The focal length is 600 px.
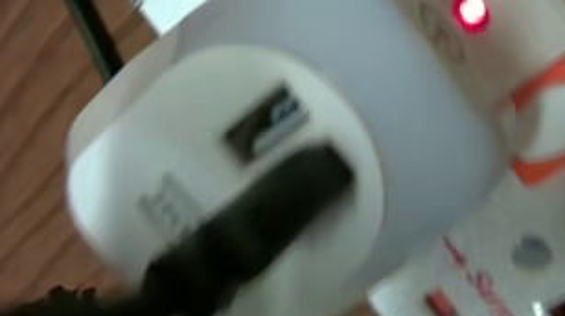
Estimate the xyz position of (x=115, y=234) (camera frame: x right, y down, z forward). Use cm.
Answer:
(-2.5, 1.1, 9.8)

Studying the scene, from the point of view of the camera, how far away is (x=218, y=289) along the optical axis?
60 mm

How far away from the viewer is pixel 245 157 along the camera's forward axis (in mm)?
81

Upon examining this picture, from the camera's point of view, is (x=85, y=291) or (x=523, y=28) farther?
(x=85, y=291)

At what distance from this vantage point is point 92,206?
98 millimetres

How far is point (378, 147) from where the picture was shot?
0.07 m

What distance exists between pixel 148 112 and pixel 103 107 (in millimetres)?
13

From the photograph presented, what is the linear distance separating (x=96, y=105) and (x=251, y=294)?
3.8cm

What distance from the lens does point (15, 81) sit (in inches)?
7.16

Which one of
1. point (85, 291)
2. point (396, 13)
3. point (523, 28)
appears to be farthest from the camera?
point (85, 291)

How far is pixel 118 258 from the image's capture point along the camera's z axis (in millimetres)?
100

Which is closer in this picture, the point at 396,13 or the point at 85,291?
the point at 396,13

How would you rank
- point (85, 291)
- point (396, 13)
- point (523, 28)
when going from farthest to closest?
point (85, 291) → point (523, 28) → point (396, 13)

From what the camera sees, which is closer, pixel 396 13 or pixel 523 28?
pixel 396 13

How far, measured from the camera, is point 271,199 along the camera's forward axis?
65 millimetres

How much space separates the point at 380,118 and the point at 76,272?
0.15 m

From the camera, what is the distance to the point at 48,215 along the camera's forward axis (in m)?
0.20

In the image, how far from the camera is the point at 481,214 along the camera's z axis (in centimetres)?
10.4

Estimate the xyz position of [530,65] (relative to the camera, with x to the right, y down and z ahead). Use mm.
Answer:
(41, -15, 94)

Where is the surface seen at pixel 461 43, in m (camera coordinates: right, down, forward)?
(0.025, -0.016, 0.080)
